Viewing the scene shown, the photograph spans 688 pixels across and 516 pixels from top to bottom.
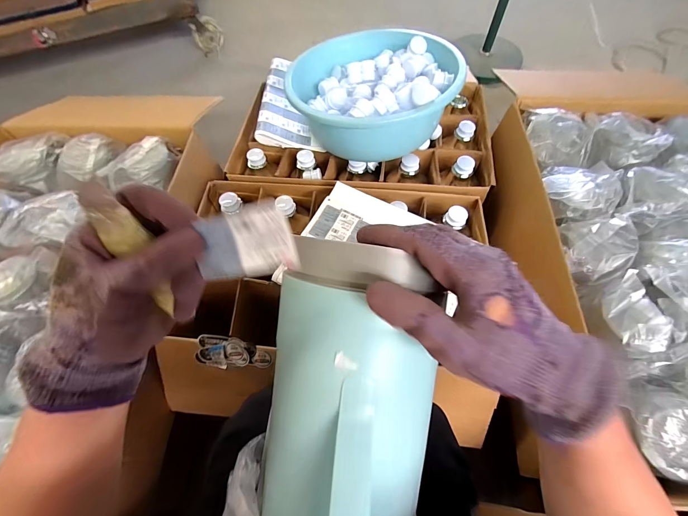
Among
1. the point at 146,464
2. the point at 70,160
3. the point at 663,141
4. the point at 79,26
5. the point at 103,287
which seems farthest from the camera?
the point at 79,26

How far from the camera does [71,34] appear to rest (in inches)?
52.83

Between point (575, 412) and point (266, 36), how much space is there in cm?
200.3

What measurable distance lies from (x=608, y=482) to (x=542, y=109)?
726 mm

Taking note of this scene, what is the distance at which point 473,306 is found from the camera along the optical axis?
0.18 meters

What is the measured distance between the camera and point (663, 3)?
1433 mm

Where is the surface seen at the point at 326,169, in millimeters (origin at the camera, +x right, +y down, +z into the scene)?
(-40, -207, 739)

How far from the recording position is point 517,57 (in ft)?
4.34

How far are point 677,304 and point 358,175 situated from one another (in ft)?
1.96

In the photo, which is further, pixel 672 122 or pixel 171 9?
pixel 171 9

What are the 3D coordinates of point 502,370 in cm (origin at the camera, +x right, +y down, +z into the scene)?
(8.6, 6.0, 17.0)

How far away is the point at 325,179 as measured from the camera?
70.5cm

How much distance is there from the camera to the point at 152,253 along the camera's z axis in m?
0.18

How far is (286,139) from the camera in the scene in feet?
2.34

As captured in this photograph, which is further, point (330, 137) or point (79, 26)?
point (79, 26)

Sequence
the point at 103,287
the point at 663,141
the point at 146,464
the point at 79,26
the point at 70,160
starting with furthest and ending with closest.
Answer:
1. the point at 79,26
2. the point at 70,160
3. the point at 663,141
4. the point at 146,464
5. the point at 103,287

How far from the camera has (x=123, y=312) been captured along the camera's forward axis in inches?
7.17

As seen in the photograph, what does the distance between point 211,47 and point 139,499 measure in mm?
1729

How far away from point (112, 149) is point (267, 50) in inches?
52.23

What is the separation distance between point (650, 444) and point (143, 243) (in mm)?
613

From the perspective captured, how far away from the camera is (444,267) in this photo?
0.607ft

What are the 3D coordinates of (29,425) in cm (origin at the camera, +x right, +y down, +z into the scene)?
(-20.5, 10.9, 20.6)

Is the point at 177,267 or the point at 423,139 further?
the point at 423,139
